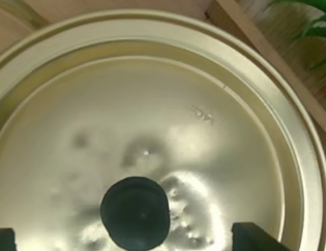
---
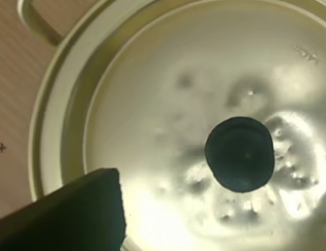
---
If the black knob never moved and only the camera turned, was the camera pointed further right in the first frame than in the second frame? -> yes
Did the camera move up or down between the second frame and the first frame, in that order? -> up
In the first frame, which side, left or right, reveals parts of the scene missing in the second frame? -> right
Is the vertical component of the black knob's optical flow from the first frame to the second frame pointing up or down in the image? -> up
